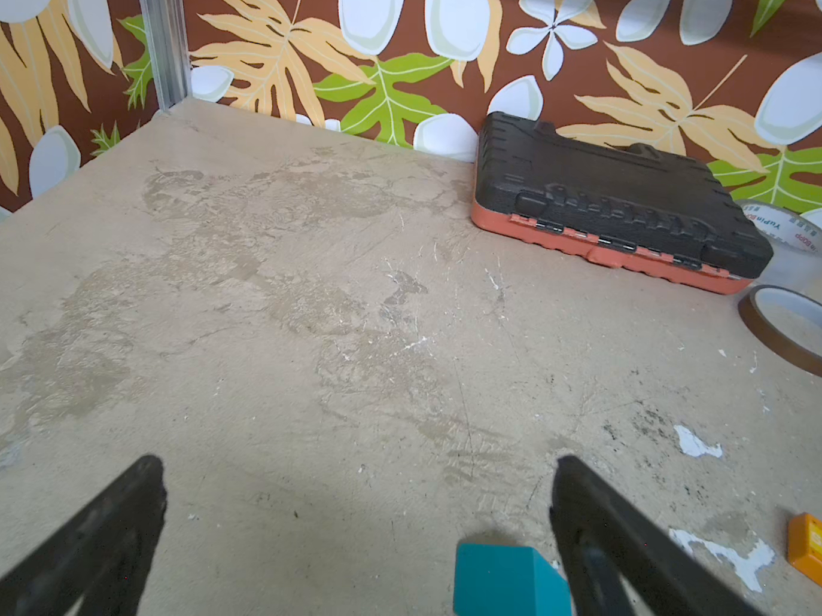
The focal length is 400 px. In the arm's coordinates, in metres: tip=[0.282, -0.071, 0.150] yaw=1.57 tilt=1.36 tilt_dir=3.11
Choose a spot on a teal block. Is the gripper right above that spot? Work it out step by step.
Teal block: pixel (506, 579)
Where the gripper would land: below the image
Error right in the image ≈ 0.088 m
Error up in the image ≈ 0.016 m
Image right, in the arm's axes = (cos(yaw), sin(yaw)) = (cos(1.57), sin(1.57)) = (0.001, 1.000)
Image up, in the arm's axes = (-sin(yaw), cos(yaw)) = (-1.000, 0.001)
Move = error right × image right + error up × image up = 0.088 × (0.001, 1.000) + 0.016 × (-1.000, 0.001) = (-0.016, 0.088) m
Goal = tip + move = (0.282, -0.071) + (-0.016, 0.088) = (0.266, 0.017) m
Length of the move = √((-0.016)² + 0.088²) = 0.089 m
Lined up (within 0.02 m)? 0.089 ≥ 0.02, so no
